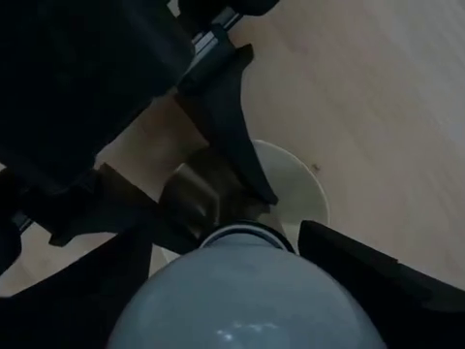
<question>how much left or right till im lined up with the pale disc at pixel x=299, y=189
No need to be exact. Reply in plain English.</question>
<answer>The arm's lateral step to align the jaws with the pale disc at pixel x=299, y=189 is 0.05 meters right.</answer>
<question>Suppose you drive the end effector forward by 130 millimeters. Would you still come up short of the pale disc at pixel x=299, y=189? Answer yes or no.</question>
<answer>no</answer>
